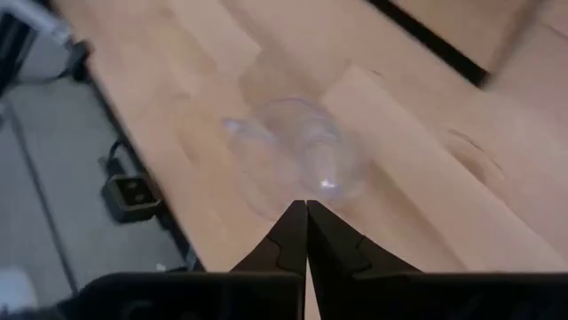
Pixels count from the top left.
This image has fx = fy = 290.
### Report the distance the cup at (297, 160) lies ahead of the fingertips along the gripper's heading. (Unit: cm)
13.8

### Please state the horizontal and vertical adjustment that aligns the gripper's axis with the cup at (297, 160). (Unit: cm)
0.3 right, 3.0 down

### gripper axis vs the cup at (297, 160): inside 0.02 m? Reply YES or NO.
NO

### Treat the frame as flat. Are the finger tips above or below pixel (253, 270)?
above

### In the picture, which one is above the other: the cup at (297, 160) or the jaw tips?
the cup at (297, 160)

